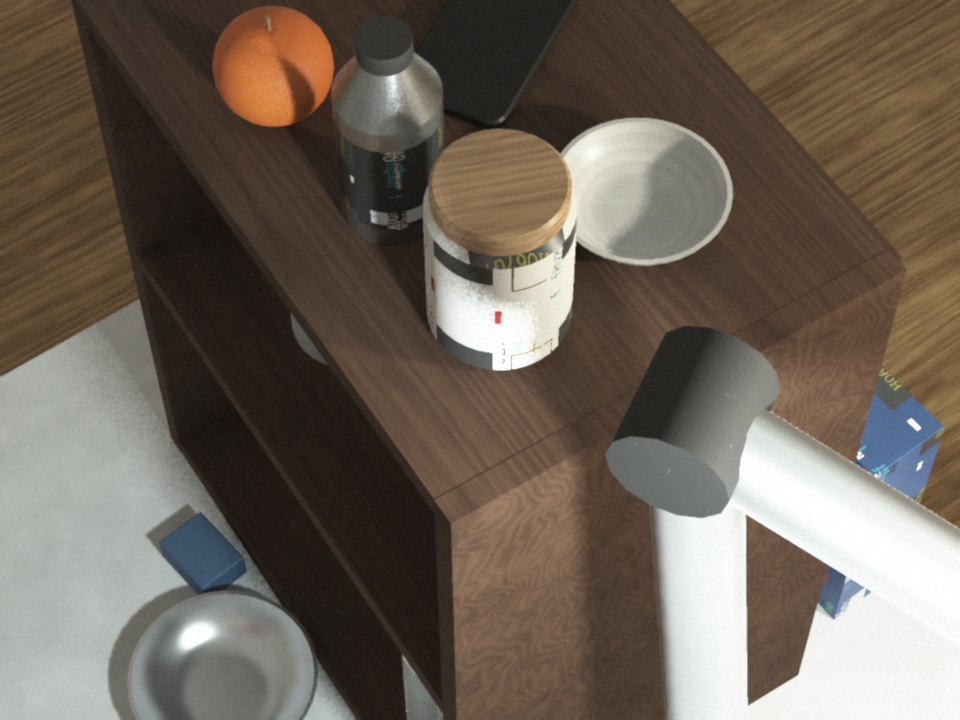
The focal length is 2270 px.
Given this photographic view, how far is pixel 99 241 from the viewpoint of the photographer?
268.7 centimetres

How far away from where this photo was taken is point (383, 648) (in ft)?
5.57

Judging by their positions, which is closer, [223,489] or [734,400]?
[734,400]

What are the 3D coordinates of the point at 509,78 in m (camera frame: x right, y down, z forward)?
(0.017, -0.165, 1.327)

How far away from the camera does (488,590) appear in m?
1.26

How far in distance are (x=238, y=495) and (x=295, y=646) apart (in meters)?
0.14

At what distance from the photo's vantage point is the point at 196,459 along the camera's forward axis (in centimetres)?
178.8

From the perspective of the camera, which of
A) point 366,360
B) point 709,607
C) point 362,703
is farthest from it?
point 362,703

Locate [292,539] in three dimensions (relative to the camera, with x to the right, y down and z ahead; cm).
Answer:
(-14.5, 13.9, 174.9)

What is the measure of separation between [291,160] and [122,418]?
57.7 cm

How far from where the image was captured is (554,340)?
121.9 centimetres

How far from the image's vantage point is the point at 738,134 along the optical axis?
1.31 metres

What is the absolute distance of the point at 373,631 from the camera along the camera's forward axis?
1.71m

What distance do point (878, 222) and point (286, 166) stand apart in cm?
151.5

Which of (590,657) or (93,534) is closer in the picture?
(590,657)

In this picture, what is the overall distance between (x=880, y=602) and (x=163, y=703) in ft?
1.80

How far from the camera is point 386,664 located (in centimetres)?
169.1
